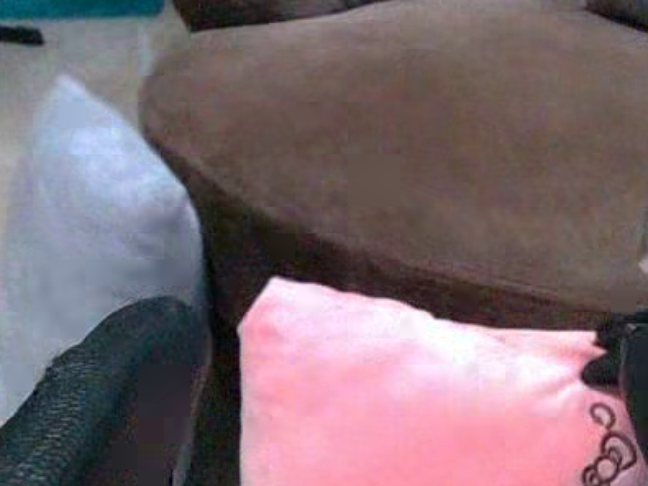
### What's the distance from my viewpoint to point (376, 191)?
43.1 centimeters.

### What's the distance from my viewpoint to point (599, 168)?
41.8 centimeters.

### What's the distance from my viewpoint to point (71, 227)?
43.9 centimeters.

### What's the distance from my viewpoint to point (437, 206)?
41.6 centimeters.

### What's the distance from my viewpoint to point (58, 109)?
53.8 centimeters.

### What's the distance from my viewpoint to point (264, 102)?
50.3 centimeters.

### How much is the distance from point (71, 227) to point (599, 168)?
33.8 centimeters.

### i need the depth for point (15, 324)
49.4 centimeters.

